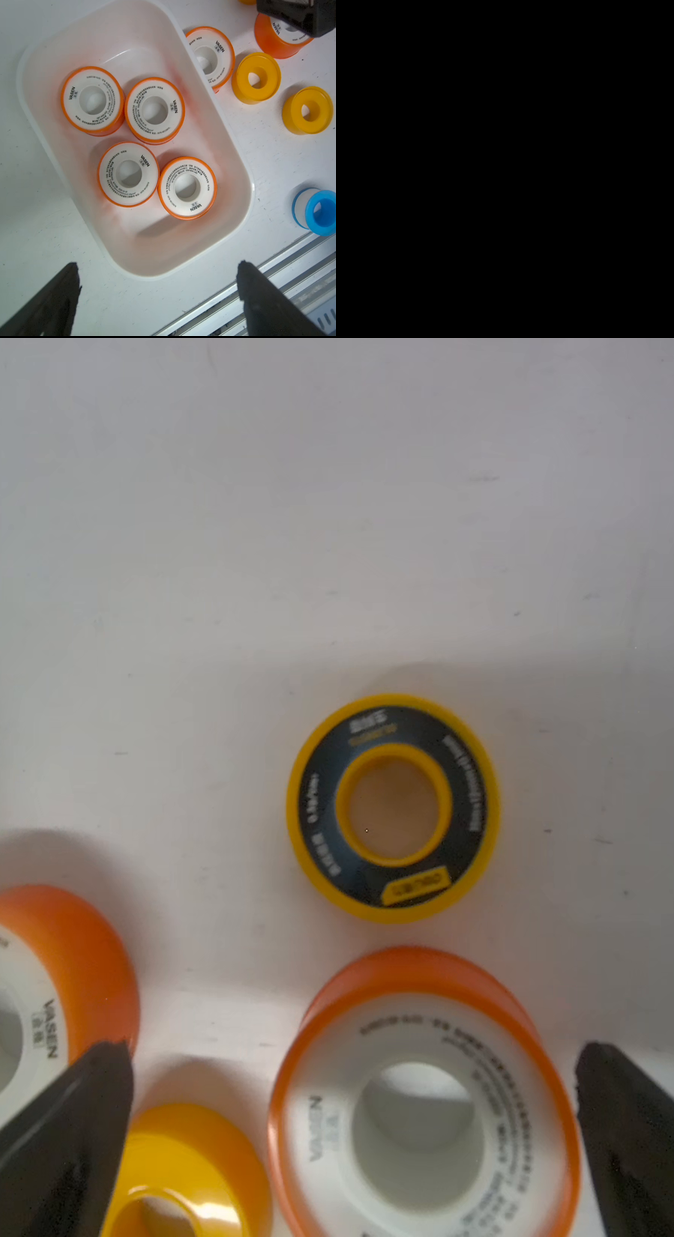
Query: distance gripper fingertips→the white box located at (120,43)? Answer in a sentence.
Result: The white box located at (120,43) sits 235 millimetres from the gripper's fingertips.
